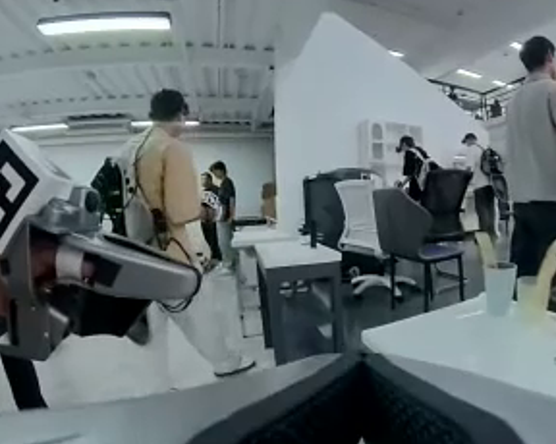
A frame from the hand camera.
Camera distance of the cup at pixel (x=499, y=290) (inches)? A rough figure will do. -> It's roughly 21 in from the lens.
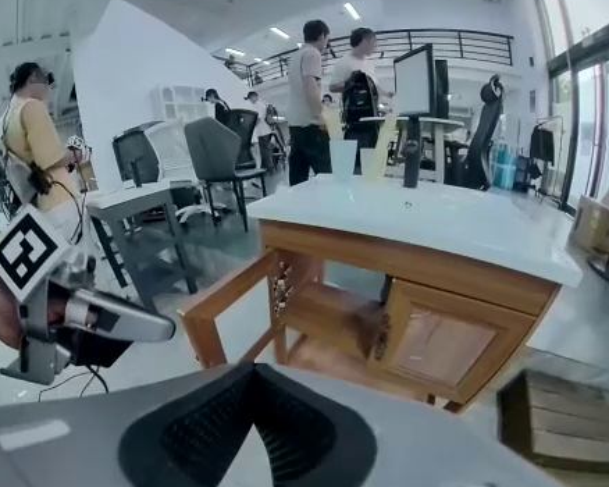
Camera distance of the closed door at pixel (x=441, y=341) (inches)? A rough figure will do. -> It's roughly 15 in from the lens.
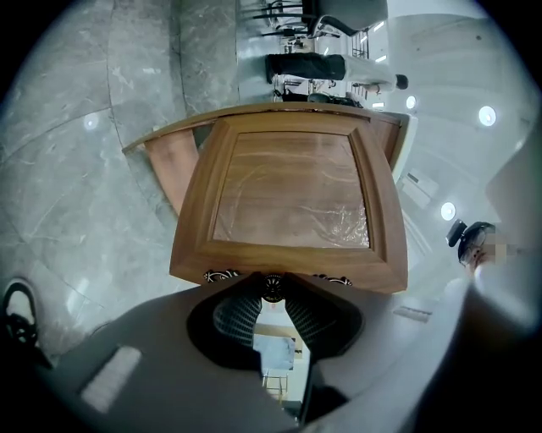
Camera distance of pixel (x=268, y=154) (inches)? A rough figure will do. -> It's roughly 6 in from the lens.
